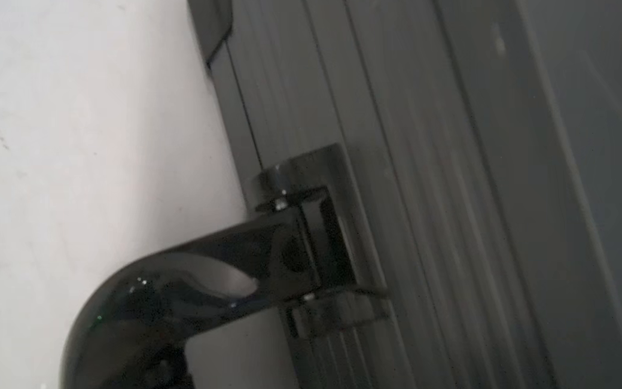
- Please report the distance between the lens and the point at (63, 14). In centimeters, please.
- 11.1 cm or so.
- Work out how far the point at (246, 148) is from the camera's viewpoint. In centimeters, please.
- Depth: 11.8 cm.
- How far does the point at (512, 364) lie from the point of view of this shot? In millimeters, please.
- The camera is 66 mm from the point at (512, 364).
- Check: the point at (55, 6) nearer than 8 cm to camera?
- No.
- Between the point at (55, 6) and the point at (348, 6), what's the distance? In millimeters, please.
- My estimate is 87 mm.
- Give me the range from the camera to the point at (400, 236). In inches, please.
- Close to 3.0 in.
